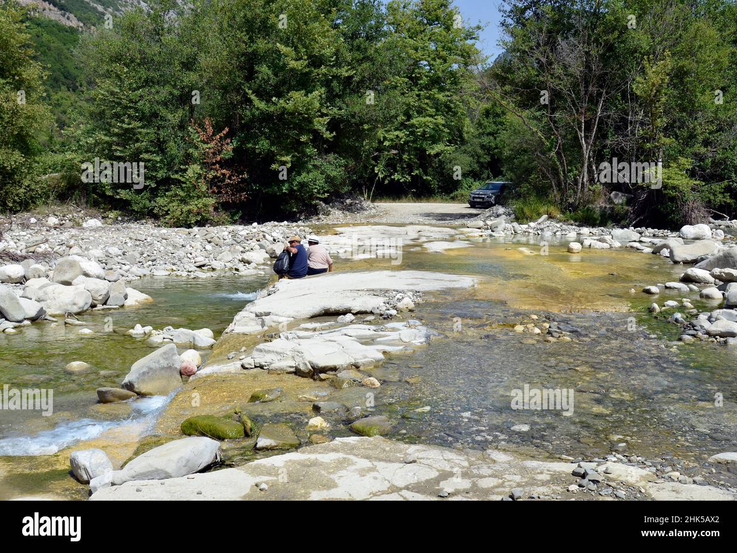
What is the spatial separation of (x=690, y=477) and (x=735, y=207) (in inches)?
974

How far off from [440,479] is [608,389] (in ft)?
10.0

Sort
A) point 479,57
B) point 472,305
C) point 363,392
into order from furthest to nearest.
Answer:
point 479,57, point 472,305, point 363,392

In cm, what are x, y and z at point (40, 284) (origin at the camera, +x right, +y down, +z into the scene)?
(-648, 15, 1189)

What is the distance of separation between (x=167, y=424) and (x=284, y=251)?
23.9 feet

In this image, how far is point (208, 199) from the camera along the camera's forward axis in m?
22.6

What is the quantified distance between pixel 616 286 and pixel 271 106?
50.7 feet

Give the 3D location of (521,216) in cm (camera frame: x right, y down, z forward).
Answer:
(640, -251, 2513)

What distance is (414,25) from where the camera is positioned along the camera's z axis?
1411 inches

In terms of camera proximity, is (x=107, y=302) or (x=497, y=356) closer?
(x=497, y=356)

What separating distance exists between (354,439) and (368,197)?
111ft

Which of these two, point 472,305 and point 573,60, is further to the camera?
point 573,60

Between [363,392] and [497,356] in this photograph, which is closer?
[363,392]

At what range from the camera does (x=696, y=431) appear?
5.43 m

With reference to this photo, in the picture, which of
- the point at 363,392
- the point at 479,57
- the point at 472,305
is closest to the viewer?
the point at 363,392

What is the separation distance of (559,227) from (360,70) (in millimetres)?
10701

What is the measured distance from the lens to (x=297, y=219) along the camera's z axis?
26153mm

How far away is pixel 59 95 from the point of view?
61.7 m

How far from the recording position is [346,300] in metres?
10.0

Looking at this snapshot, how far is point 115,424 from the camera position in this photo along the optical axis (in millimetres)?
6147

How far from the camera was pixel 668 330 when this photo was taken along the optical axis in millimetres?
8905

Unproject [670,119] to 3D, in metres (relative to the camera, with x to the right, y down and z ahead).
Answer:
(11.53, -5.99, 22.86)

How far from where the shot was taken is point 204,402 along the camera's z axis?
6.42m
